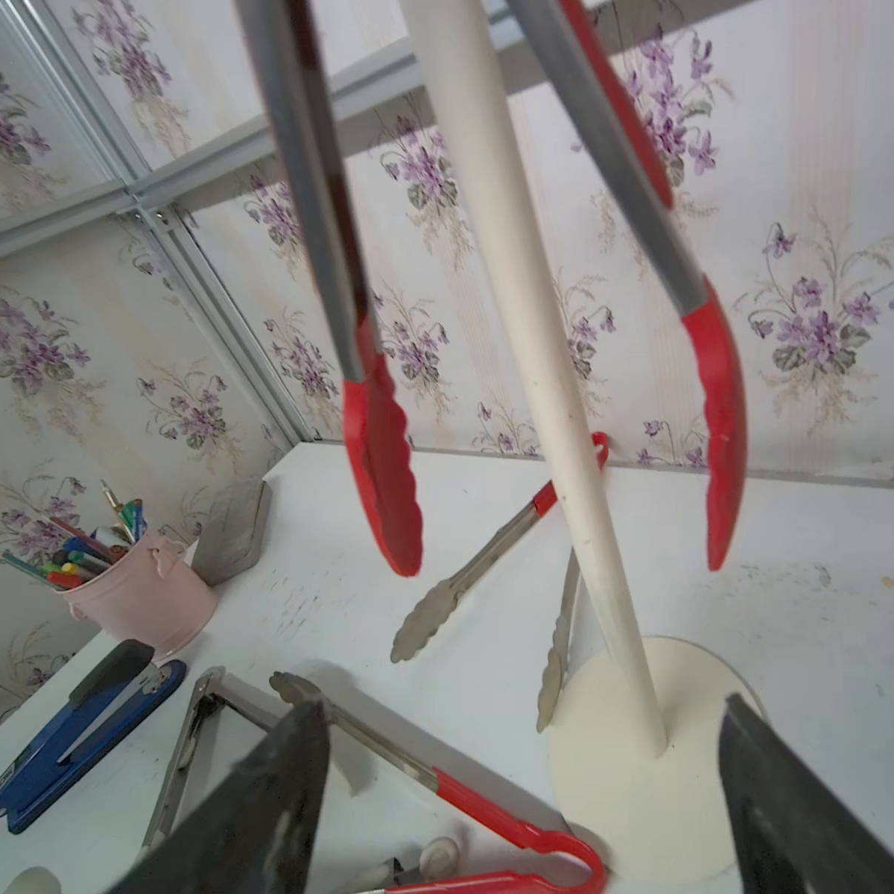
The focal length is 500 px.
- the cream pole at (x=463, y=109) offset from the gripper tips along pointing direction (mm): 89
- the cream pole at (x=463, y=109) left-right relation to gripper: left
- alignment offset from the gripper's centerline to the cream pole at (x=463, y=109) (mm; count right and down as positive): [-15, -102]
